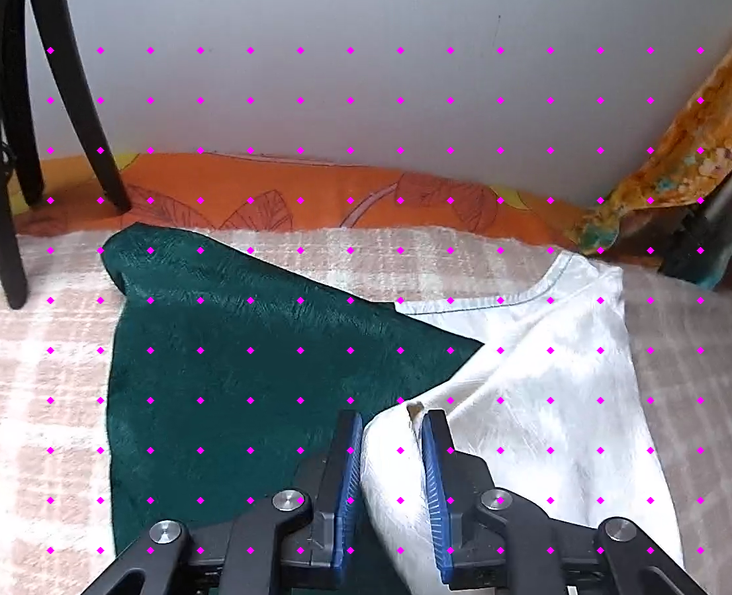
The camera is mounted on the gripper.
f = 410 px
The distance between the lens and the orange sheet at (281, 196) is 0.224 m.
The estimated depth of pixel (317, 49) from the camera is 0.201 m.
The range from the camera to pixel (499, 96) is 0.230 m.
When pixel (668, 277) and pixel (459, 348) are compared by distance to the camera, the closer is pixel (459, 348).
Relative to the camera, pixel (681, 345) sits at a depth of 0.212 m.
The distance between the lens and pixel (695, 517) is 0.136 m.
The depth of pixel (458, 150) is 0.259 m.
